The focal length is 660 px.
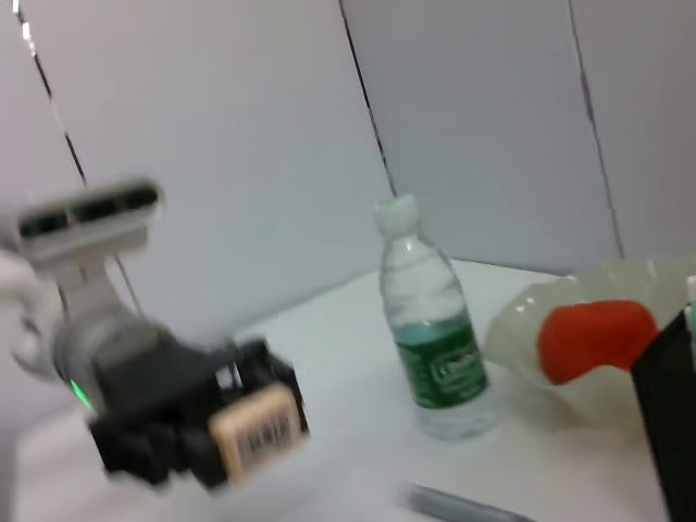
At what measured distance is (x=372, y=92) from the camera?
948mm

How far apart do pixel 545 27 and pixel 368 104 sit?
1.223 feet

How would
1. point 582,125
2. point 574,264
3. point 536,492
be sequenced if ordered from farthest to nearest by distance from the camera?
point 574,264 > point 582,125 > point 536,492

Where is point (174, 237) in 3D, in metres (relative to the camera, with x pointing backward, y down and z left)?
(-0.889, -0.033, 0.243)

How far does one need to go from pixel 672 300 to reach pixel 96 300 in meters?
0.433

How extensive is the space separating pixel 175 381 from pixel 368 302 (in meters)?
0.510

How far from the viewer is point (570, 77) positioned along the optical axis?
62.8 centimetres

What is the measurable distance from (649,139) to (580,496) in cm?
33.1

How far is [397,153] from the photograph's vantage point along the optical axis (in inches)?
37.50

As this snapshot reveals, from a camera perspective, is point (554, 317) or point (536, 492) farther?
point (554, 317)

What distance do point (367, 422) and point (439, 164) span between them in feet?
1.386

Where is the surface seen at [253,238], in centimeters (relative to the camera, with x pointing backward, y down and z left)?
(-93.0, -3.3, 14.3)

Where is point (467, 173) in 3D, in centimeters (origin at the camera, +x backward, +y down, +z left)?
(-82.8, -11.2, -14.0)

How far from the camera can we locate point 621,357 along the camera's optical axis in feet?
1.468

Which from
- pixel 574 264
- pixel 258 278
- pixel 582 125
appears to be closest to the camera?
pixel 582 125

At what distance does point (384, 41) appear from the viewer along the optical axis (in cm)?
87.3

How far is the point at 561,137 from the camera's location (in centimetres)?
66.6

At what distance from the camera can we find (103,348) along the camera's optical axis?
0.401 metres

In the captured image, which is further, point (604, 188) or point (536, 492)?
point (604, 188)

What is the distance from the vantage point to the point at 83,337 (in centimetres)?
41.2

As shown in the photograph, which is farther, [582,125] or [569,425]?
[582,125]

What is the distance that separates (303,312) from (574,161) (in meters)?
0.418

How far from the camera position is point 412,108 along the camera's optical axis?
0.875 m
